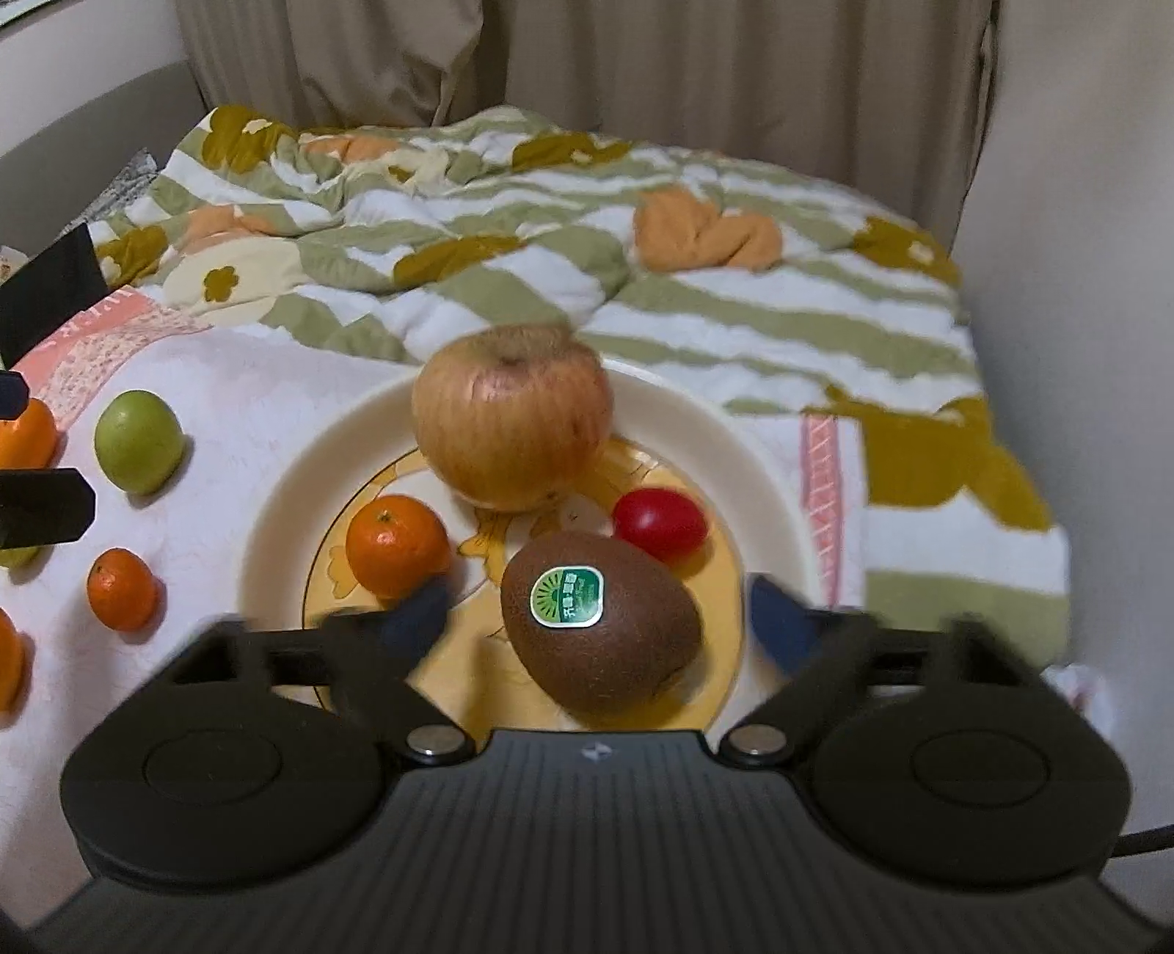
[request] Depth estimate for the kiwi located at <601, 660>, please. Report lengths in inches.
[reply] 5.4 in.
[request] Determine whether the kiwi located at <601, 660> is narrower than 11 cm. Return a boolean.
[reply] True
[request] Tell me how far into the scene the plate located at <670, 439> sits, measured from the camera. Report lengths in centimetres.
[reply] 22.2 cm.
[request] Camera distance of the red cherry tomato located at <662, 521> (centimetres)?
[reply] 18.5 cm.
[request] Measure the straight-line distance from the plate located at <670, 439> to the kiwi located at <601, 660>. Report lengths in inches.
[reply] 4.3 in.
